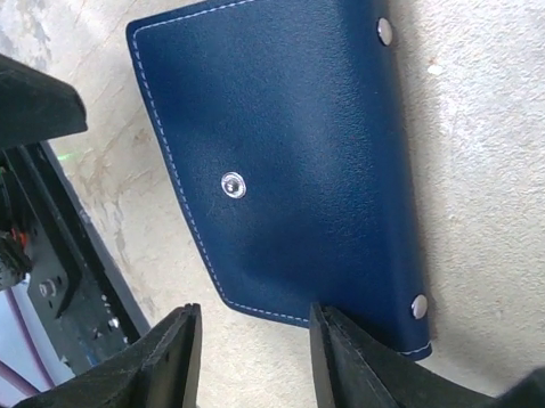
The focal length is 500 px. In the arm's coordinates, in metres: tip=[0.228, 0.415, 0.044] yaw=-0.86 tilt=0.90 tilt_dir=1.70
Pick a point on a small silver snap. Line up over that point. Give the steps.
Small silver snap: pixel (232, 181)
Spot straight below the gripper: (292, 304)
Offset right in the image ≈ -0.016 m
Offset up in the image ≈ 0.040 m
Image right, in the arm's axes = (cos(yaw), sin(yaw)) = (cos(-0.86), sin(-0.86)) = (0.652, -0.758)
Image up, in the arm's axes = (-sin(yaw), cos(yaw)) = (0.758, 0.652)
Move = offset right × image right + offset up × image up = -0.016 × (0.652, -0.758) + 0.040 × (0.758, 0.652) = (0.020, 0.038) m
New position = tip + move = (0.228, 0.415) + (0.020, 0.038) = (0.248, 0.453) m
Distance to move = √(0.020² + 0.038²) = 0.043 m
Already lined up (within 0.02 m)? 0.043 ≥ 0.02, so no
